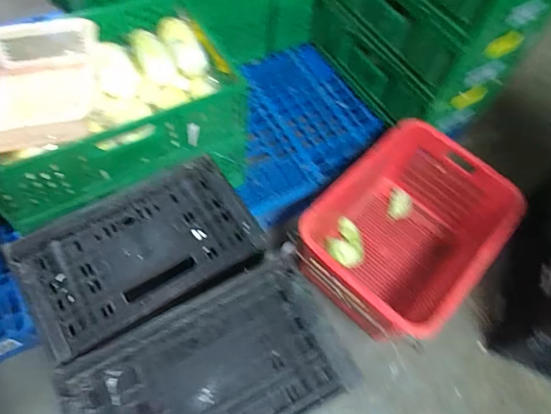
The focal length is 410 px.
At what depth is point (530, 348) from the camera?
46.47 inches

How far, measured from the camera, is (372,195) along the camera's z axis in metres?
1.500

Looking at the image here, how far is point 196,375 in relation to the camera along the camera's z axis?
59.9 cm

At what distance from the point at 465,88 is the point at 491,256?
1.918ft

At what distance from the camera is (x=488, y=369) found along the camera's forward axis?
3.967 ft

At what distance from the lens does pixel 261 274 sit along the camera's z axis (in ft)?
2.175

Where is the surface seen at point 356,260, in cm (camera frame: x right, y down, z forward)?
(26.6, 17.7, 135.5)

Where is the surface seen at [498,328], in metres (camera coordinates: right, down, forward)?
(0.676, 0.369, 1.249)

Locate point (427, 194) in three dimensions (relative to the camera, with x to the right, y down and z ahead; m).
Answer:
(0.530, -0.045, 1.438)

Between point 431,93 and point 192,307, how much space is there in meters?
1.023

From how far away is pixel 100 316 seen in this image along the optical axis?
660 mm

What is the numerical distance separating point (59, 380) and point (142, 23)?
898 mm

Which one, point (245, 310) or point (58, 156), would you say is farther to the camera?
point (58, 156)

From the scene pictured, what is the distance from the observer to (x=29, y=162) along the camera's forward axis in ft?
2.603

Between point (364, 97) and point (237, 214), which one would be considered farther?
point (364, 97)

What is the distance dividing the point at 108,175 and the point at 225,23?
66.3cm

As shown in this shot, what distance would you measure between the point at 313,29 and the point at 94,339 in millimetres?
1300

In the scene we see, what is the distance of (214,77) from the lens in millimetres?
1060

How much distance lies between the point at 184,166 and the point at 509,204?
0.981 m

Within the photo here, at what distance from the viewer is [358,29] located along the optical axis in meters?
1.391

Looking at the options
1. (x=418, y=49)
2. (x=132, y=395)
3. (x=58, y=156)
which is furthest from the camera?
(x=418, y=49)

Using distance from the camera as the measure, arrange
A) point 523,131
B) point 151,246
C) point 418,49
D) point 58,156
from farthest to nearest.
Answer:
point 523,131 > point 418,49 > point 58,156 > point 151,246

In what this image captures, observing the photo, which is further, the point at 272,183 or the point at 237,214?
the point at 272,183
